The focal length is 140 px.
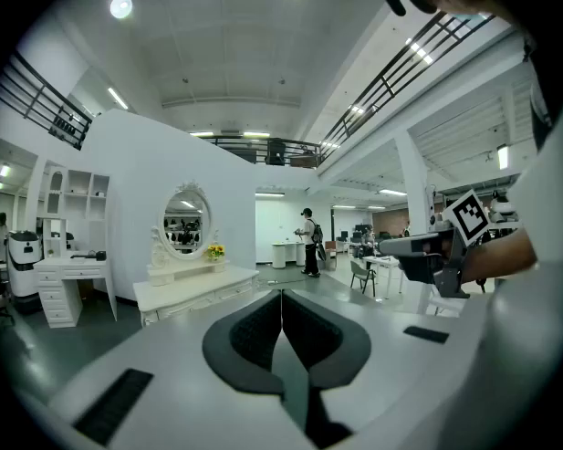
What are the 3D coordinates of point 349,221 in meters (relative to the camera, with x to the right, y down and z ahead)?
(2.404, -0.131, 4.645)

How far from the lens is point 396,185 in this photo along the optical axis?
10.841 ft

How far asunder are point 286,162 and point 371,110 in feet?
6.72

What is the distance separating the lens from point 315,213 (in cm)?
421.0

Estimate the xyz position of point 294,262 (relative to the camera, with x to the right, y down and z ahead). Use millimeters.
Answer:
(385, 1129, 4062)

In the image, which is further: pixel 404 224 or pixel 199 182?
pixel 404 224

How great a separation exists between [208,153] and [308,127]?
3637 mm

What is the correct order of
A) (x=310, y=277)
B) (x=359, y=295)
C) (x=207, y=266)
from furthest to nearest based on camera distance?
(x=310, y=277), (x=359, y=295), (x=207, y=266)

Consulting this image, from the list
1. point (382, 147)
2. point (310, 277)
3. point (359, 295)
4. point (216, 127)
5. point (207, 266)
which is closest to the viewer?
point (207, 266)

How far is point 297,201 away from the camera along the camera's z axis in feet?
13.40

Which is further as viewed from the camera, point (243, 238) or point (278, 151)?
point (278, 151)

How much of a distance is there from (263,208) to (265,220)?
1.141 ft

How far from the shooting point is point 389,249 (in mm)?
197

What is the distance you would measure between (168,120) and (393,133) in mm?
5682

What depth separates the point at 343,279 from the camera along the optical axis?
2929 millimetres

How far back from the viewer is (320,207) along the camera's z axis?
4.26m

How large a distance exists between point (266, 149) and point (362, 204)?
3663 millimetres

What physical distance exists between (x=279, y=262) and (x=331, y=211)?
91.48 inches

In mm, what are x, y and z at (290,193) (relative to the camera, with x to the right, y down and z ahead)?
(272, -954, 4048)

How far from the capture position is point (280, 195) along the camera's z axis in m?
3.90

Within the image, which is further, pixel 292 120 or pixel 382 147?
pixel 292 120

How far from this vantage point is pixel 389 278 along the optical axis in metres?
2.18

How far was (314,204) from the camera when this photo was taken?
4.20m
